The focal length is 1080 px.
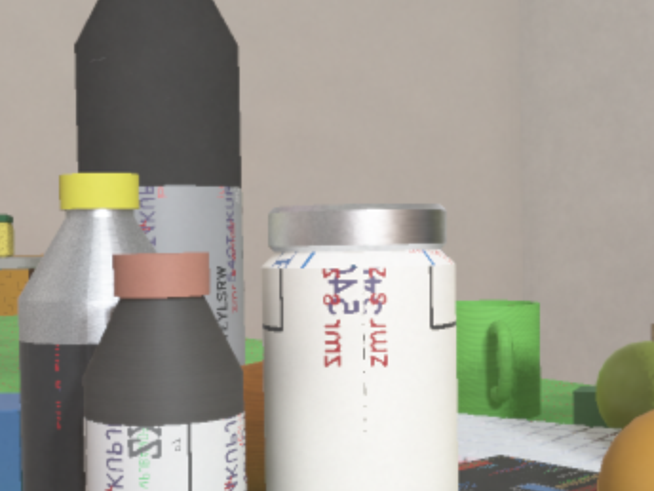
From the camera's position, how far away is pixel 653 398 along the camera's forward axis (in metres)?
0.611

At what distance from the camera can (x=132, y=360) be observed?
0.316 m

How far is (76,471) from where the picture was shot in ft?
1.256

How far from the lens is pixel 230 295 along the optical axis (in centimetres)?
56.8

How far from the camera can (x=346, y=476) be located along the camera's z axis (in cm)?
33.7

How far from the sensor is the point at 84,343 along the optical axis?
38.3 centimetres

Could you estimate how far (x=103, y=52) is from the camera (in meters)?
0.550

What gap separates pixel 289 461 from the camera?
1.138 ft
